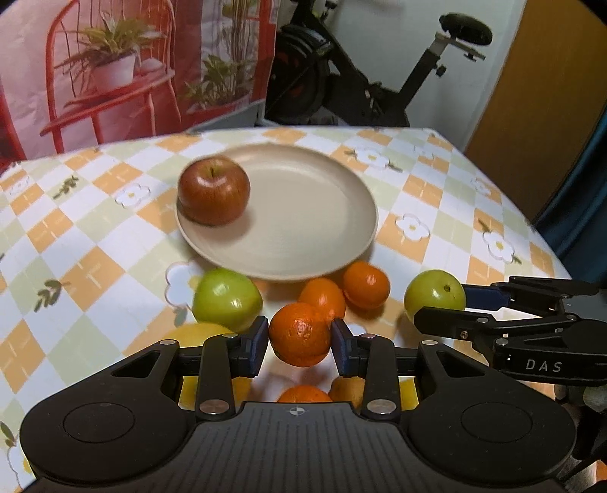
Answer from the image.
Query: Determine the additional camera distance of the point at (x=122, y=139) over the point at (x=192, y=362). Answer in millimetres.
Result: Approx. 603 millimetres
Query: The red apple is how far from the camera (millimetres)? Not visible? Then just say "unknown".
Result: Approx. 223 millimetres
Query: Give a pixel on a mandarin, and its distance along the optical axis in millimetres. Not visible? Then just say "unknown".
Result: (x=301, y=334), 144 millimetres
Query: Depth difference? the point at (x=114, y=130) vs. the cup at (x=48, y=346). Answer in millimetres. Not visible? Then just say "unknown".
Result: unknown
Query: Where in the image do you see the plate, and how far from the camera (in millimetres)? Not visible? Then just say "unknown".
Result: (x=323, y=212), 291 millimetres
